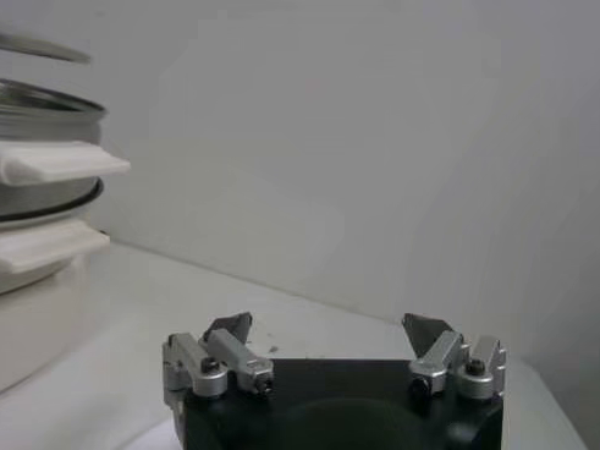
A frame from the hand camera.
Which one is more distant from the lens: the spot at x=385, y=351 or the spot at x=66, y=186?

Looks like the spot at x=385, y=351.

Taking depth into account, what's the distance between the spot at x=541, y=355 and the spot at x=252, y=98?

About 21.2 inches, straight-line.

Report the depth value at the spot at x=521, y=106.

Somewhere near 19.3 inches.

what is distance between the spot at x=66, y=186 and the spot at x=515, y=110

About 19.3 inches.

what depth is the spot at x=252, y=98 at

It's about 22.0 inches away.

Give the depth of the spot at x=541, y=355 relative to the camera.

About 21.8 inches.

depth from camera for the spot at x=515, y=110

I'd say 19.4 inches.

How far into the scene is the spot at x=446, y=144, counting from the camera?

20.4 inches or so.

